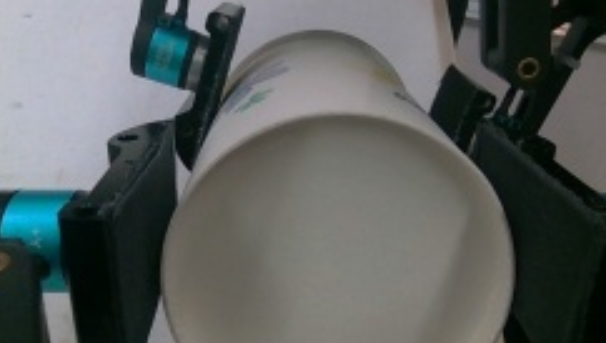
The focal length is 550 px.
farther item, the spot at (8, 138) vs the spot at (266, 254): spot at (8, 138)
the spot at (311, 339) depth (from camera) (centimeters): 9
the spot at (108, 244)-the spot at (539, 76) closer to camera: spot at (108, 244)
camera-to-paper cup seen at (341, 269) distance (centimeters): 8
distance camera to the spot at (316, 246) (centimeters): 8
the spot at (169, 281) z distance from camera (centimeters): 8
